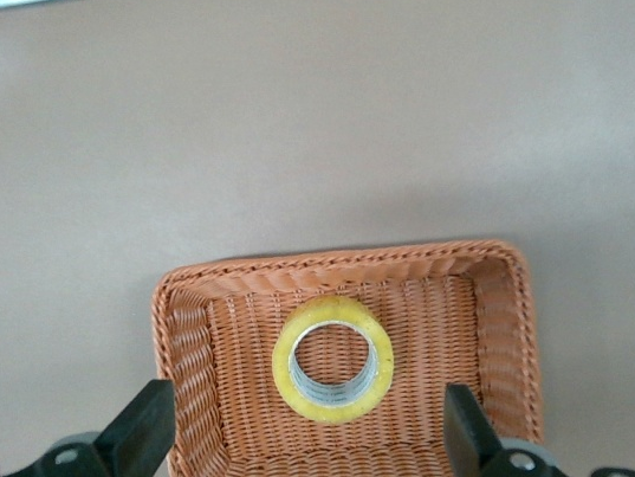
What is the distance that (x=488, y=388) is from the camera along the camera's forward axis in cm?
45.9

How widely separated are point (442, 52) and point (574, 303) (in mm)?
298

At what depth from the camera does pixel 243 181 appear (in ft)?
1.543

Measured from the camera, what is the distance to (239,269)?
416 mm

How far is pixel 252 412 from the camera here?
47.5 centimetres

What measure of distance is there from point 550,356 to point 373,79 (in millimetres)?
346

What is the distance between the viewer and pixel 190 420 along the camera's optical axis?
0.442 metres

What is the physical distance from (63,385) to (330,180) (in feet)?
1.130

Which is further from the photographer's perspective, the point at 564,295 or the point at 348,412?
the point at 564,295

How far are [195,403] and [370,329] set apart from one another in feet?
0.606

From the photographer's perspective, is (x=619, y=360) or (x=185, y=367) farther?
(x=619, y=360)

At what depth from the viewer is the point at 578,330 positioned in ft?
1.551

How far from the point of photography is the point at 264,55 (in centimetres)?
46.7

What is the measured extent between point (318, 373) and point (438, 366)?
4.88 inches

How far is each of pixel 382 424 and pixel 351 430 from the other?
0.033 m

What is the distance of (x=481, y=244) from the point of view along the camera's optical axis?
1.347 feet

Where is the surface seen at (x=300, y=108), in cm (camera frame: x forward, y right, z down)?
(46.8, -1.6, -13.3)

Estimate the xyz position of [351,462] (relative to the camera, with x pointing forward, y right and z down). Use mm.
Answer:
(463, 35, 227)

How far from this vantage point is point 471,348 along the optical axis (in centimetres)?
46.9

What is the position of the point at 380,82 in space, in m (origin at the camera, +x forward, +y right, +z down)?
(0.466, 0.065, -0.160)

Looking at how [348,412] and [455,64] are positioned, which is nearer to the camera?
[348,412]
